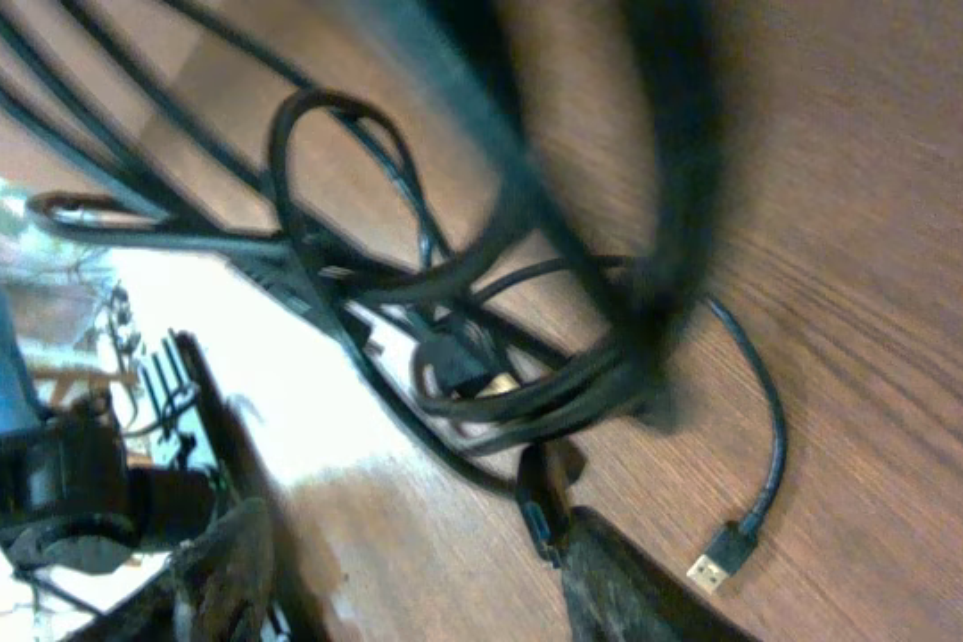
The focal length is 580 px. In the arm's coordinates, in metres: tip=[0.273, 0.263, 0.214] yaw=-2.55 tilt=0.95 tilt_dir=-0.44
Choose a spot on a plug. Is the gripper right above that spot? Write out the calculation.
Plug: pixel (733, 544)
Where the gripper would land: (707, 530)
Error right in the image ≈ 0.011 m
Error up in the image ≈ -0.006 m
Image right, in the arm's axes = (cos(yaw), sin(yaw)) = (cos(-2.55), sin(-2.55)) = (-0.830, -0.558)
Image up, in the arm's axes = (-sin(yaw), cos(yaw)) = (0.558, -0.830)
Move = error right · image right + error up · image up = 0.011 · (-0.830, -0.558) + (-0.006) · (0.558, -0.830) = (-0.012, -0.001) m
Target = tip + move = (0.273, 0.263) + (-0.012, -0.001) = (0.261, 0.262) m
Distance to move = √((-0.012)² + (-0.001)²) = 0.012 m
Lined up (within 0.02 m)? 0.012 < 0.02, so yes
